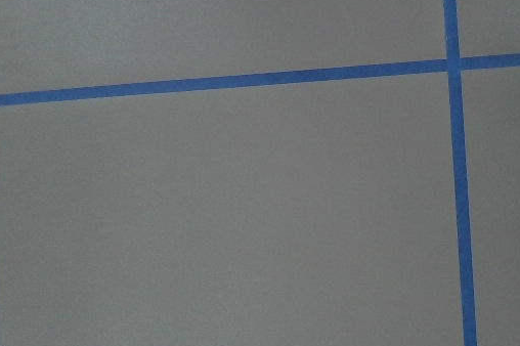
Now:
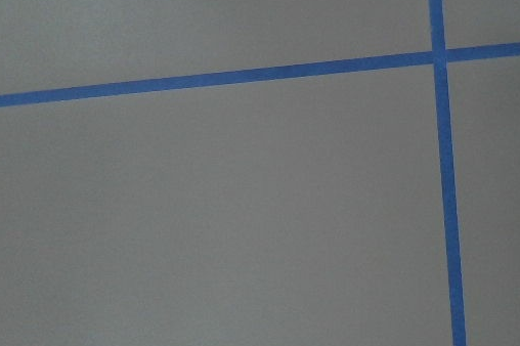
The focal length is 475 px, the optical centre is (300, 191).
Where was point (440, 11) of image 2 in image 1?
[455, 22]
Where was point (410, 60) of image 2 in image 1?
[426, 68]
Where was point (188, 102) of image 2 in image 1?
[210, 103]
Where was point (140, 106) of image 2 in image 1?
[163, 106]
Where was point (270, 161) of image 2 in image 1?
[288, 161]
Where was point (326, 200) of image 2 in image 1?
[341, 200]
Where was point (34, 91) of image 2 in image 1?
[60, 89]
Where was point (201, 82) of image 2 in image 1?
[223, 84]
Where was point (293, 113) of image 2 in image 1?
[311, 115]
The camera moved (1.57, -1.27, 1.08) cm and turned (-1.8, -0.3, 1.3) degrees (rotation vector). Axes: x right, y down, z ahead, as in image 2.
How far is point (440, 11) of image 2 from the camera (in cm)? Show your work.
Same point in image 1: (455, 22)
Lens distortion: small
Without the rotation = (455, 22) rotated by (1.8, 0.3, -1.3) degrees = (456, 1)
Parallax in x = 456 - 440 = 16 px
Pixels from centre = 456 - 300 = 156 px
Depth = (focal length × move right - pixels from centre × move ahead) / parallax = (475 × 1.57 - 156 × 1.08) / 16 = (745.75 - 168.48) / 16 = 577.27 / 16 = 36.1 cm
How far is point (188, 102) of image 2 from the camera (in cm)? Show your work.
Same point in image 1: (210, 103)
Lens distortion: small
Without the rotation = (210, 103) rotated by (1.8, 0.3, -1.3) degrees = (210, 90)
Parallax in x = 210 - 188 = 22 px
Pixels from centre = 210 - 300 = -90 px
Depth = (focal length × move right - pixels from centre × move ahead) / parallax = (475 × 1.57 - (-90) × 1.08) / 22 = (745.75 - (-97.2)) / 22 = 842.95 / 22 = 38.3 cm
